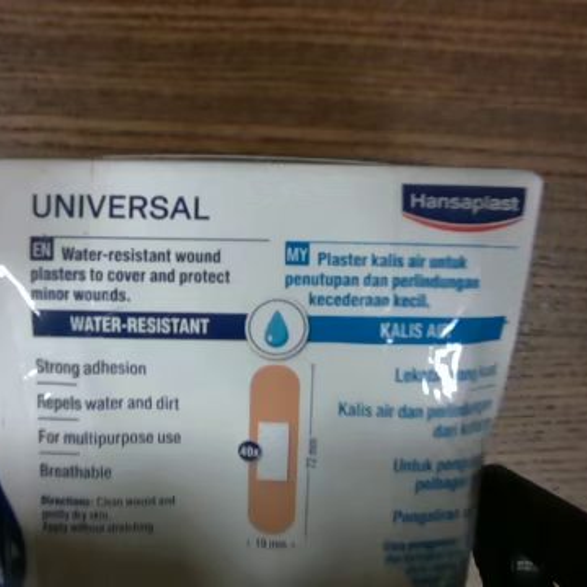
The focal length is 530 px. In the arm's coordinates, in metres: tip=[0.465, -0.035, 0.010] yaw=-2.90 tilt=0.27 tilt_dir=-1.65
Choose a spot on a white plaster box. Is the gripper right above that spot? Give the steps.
White plaster box: pixel (232, 375)
Spot straight below the gripper: (240, 485)
Error right in the image ≈ -0.003 m
Error up in the image ≈ 0.028 m
Image right, in the arm's axes = (cos(yaw), sin(yaw)) = (cos(-2.90), sin(-2.90)) = (-0.971, -0.239)
Image up, in the arm's axes = (-sin(yaw), cos(yaw)) = (0.239, -0.971)
Move = error right · image right + error up · image up = -0.003 · (-0.971, -0.239) + 0.028 · (0.239, -0.971) = (0.010, -0.026) m
Target = tip + move = (0.465, -0.035) + (0.010, -0.026) = (0.475, -0.061) m
Length of the move = √(0.010² + (-0.026)²) = 0.028 m
Lined up (within 0.02 m)? 0.028 ≥ 0.02, so no
